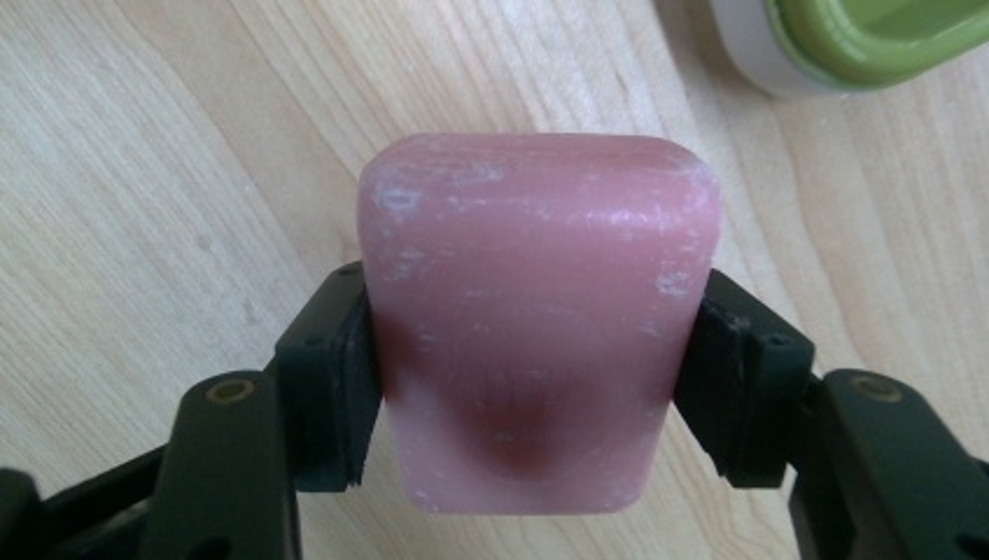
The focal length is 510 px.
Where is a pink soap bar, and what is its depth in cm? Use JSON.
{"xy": [539, 234], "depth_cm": 6.3}
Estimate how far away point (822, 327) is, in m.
0.144
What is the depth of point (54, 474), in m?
0.141
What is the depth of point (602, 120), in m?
0.128
